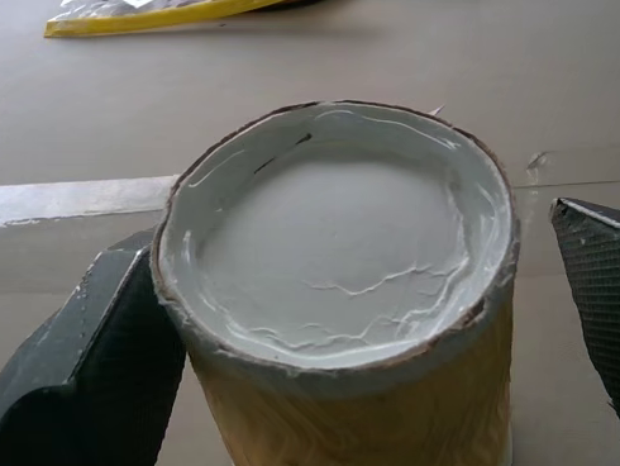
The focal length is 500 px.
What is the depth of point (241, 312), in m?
0.067
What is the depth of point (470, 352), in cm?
6.4
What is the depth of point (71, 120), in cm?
25.5
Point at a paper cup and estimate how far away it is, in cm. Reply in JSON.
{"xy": [337, 245], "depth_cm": 7.4}
